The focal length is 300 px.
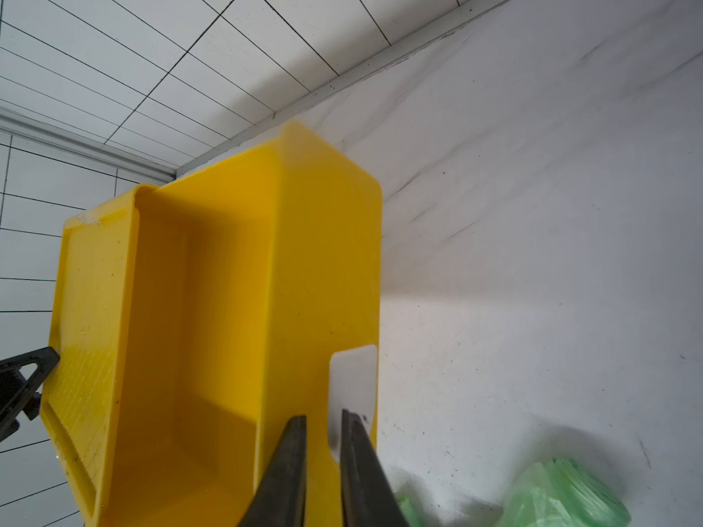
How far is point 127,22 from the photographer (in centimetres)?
31.4

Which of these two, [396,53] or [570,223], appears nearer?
[570,223]

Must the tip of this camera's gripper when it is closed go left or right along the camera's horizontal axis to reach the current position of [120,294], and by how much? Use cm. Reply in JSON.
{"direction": "left", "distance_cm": 12.7}

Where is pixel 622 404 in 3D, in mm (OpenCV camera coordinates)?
(173, 85, 210)

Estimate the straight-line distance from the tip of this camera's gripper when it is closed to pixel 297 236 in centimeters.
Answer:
6.0

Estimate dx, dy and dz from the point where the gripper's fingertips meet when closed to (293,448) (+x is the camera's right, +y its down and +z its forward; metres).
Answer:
(-0.006, -0.005, -0.018)

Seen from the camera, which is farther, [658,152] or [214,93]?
[214,93]

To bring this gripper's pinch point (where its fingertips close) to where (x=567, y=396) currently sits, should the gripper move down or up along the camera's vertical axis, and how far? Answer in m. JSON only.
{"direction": "down", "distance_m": 0.037}

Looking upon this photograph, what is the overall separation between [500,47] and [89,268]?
15.26 inches

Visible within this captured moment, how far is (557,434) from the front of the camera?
226 millimetres

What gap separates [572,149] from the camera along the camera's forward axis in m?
0.240

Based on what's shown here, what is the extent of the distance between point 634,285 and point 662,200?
0.173ft

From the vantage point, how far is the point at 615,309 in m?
0.217

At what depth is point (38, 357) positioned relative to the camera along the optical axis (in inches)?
9.35

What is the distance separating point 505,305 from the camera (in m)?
0.253

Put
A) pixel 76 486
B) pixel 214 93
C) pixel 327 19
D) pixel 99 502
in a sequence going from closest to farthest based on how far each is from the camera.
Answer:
pixel 99 502, pixel 76 486, pixel 327 19, pixel 214 93

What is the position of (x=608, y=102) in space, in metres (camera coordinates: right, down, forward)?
(0.182, -0.107, 0.232)

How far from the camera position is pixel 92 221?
0.692 ft

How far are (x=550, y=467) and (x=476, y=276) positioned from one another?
0.431 ft

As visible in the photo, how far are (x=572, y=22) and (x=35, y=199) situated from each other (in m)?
0.817

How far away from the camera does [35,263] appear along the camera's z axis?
49.8 centimetres

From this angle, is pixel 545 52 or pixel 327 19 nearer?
pixel 545 52

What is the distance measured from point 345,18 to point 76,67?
38.1cm

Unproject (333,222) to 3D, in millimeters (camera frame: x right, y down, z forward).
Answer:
(-7, -14, 112)

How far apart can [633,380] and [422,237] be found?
0.562 feet

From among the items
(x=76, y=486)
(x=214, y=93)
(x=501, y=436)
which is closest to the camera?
(x=76, y=486)

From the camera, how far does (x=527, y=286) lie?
24.6 cm
